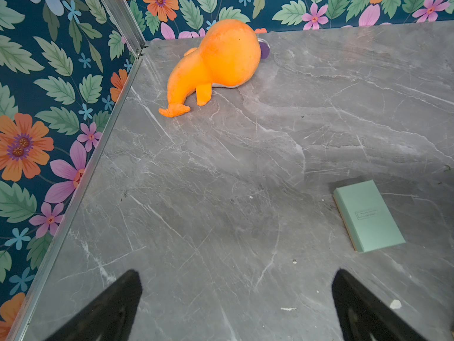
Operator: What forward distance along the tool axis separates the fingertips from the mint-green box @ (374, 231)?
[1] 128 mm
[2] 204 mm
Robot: 1
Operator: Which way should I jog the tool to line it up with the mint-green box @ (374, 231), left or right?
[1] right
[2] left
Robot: 1
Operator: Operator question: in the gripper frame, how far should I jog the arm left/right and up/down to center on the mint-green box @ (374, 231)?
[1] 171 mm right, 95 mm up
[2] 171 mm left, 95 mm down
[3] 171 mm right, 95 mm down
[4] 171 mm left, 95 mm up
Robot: 3
